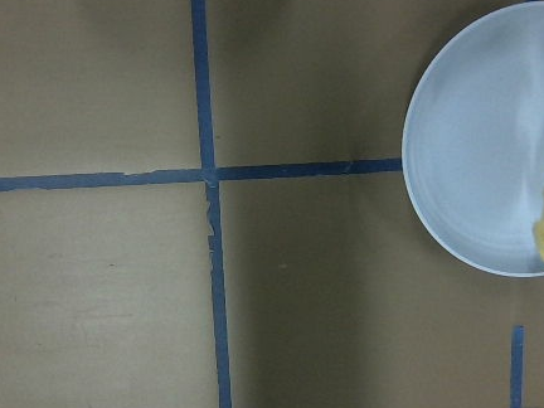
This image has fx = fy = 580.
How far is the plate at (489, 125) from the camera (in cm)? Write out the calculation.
Real span ≈ 19.0 cm
Edge pixels: (462, 260), (538, 1)
Apparent span = √((538 − 462)² + (260 − 1)²) = 270 px
Distance from the camera = focal length × real span / apparent span = 580 × 19.0 / 270 = 40.8 cm
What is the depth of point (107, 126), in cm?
42.3
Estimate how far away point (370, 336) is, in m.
0.468
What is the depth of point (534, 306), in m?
0.475
